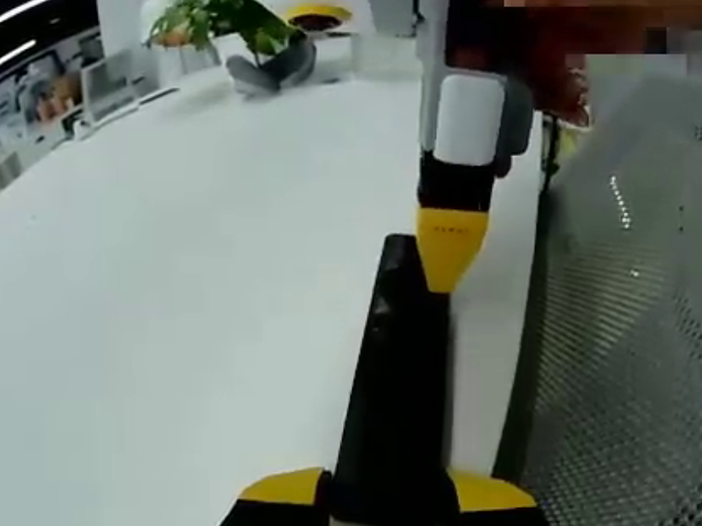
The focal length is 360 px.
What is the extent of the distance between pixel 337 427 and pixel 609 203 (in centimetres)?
19.8

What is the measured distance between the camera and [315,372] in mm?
157

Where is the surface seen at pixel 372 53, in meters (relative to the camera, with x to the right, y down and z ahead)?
(0.029, -0.377, 0.562)

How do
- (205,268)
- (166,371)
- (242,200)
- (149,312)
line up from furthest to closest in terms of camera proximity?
(242,200), (205,268), (149,312), (166,371)

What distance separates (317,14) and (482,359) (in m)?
0.165

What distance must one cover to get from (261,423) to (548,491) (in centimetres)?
12.3

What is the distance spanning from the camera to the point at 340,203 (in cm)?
26.4

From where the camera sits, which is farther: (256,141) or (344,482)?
(256,141)

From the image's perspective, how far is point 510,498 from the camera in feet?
0.242

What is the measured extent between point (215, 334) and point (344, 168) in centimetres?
18.9

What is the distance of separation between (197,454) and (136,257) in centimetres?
17.5

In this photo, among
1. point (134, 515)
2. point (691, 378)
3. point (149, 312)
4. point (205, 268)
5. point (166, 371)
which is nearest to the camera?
point (691, 378)

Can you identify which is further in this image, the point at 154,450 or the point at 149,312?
the point at 149,312

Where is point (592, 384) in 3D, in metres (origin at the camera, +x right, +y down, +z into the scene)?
(0.105, 0.052, 0.123)

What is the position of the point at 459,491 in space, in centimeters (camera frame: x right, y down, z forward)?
(2.9, 6.3, 8.1)

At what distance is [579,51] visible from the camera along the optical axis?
9.8cm

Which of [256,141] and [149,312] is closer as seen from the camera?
[149,312]

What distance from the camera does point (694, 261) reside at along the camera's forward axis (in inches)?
4.00

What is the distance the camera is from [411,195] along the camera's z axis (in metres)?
0.266

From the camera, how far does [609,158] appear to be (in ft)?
0.621

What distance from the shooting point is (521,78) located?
0.338 ft

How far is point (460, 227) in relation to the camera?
0.128m

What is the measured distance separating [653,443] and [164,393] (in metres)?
0.214
